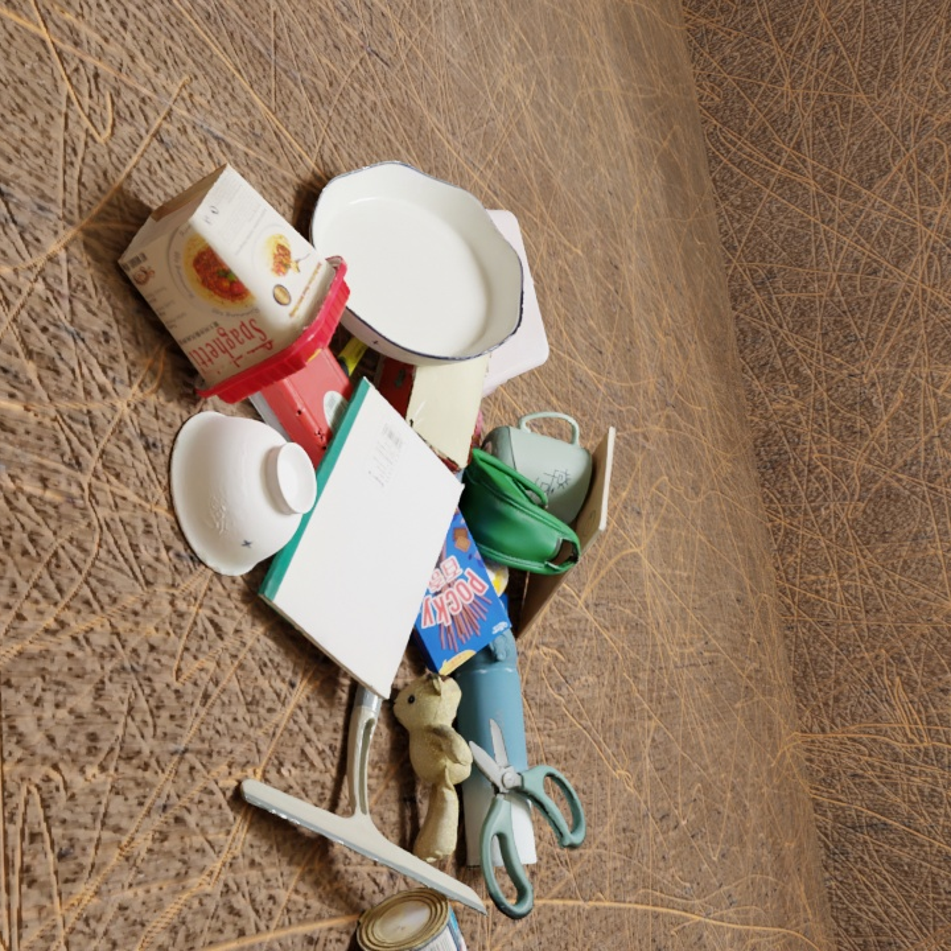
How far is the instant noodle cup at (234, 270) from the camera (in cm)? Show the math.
Edges: (188, 187), (301, 370)
Real span across the line of sight ~ 14.7 cm
Span in pixels = sqrt((301 - 188)**2 + (370 - 187)**2) = 215 px
Focal length ~ 1210 px
Distance from the camera = focal length * real span / span in pixels = 1210 * 14.7 / 215 = 82.7 cm
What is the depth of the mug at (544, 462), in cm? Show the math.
Edges: (490, 432), (577, 515)
Real span across the line of sight ~ 12.7 cm
Span in pixels = sqrt((577 - 490)**2 + (515 - 432)**2) = 120 px
Distance from the camera = focal length * real span / span in pixels = 1210 * 12.7 / 120 = 128.1 cm
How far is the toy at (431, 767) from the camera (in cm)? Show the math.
Edges: (424, 674), (449, 855)
Real span across the line of sight ~ 15.4 cm
Span in pixels = sqrt((449 - 424)**2 + (855 - 674)**2) = 183 px
Distance from the camera = focal length * real span / span in pixels = 1210 * 15.4 / 183 = 101.8 cm
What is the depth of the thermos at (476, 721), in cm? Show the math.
Edges: (508, 631), (526, 865)
Real span across the line of sight ~ 21.8 cm
Span in pixels = sqrt((526 - 508)**2 + (865 - 631)**2) = 235 px
Distance from the camera = focal length * real span / span in pixels = 1210 * 21.8 / 235 = 112.2 cm
